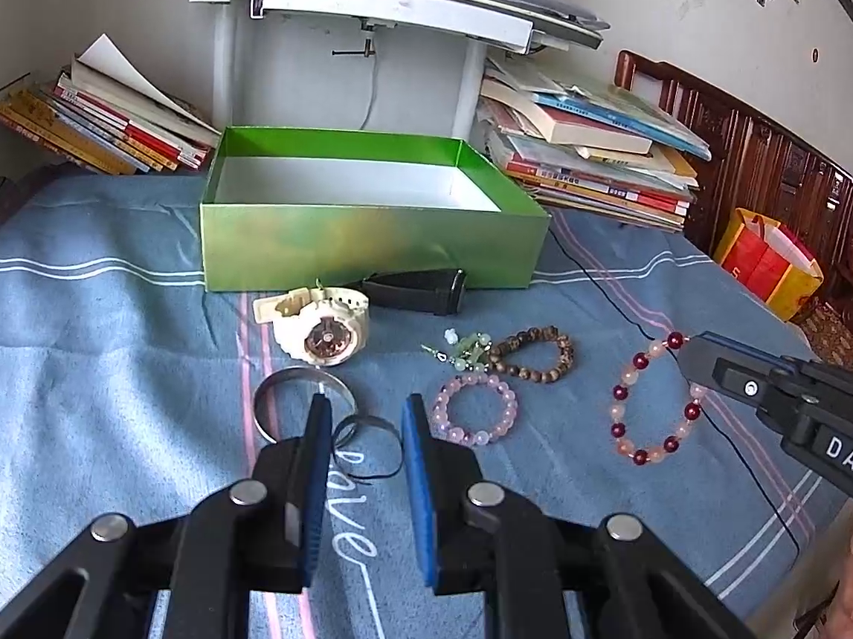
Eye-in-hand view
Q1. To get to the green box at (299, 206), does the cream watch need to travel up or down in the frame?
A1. up

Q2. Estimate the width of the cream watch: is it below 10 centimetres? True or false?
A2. true

